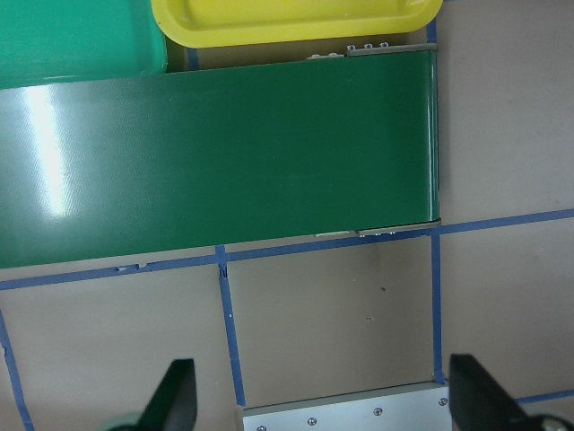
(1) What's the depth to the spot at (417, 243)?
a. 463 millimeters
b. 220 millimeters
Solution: a
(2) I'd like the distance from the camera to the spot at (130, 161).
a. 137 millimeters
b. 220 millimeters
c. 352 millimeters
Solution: c
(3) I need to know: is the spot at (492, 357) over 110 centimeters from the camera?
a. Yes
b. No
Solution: b
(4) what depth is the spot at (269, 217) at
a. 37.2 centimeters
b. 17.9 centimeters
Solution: a
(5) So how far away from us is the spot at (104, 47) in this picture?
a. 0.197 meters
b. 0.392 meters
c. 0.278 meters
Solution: b
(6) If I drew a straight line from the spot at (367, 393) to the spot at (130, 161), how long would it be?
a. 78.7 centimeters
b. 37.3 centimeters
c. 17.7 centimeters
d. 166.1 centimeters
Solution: b
